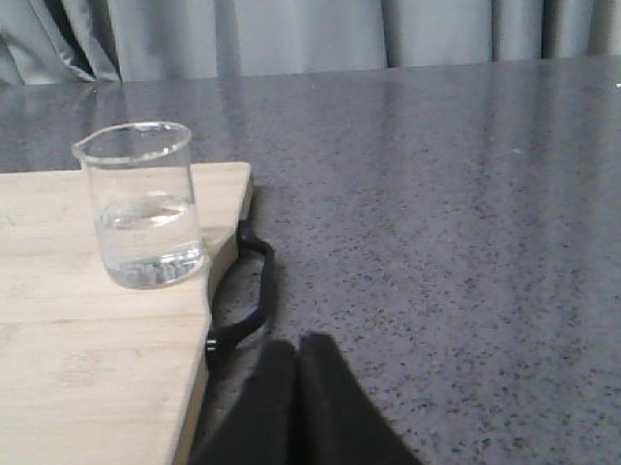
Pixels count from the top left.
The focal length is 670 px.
In this image, the spot at (353, 55) is behind the spot at (585, 328) by roughly four hundred forty-three millimetres.
From the lens, the black handle located at (245, 293) is about three hundred eighteen millimetres away.
Measured from the camera, the spot at (369, 26) is seven hundred eight millimetres away.
The spot at (121, 248) has a depth from the camera of two hundred eighty millimetres.
Along the camera's viewing axis, the spot at (183, 178) is two hundred eighty-two millimetres out.
